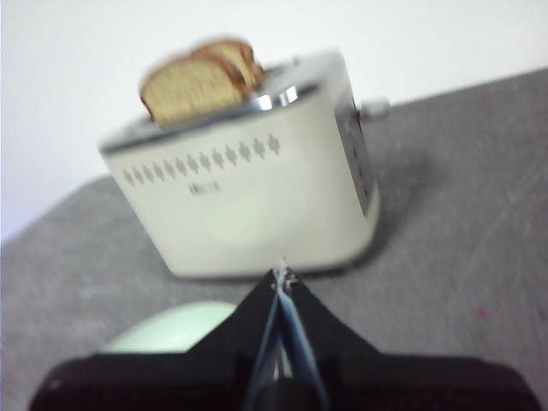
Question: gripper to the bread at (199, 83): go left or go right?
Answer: left

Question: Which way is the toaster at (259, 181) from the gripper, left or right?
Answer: left

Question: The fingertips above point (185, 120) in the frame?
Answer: no

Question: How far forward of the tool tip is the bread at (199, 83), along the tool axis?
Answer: 234 mm

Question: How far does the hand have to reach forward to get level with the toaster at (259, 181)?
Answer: 201 mm

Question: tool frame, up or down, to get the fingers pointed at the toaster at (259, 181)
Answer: down

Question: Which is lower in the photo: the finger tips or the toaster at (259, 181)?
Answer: the finger tips

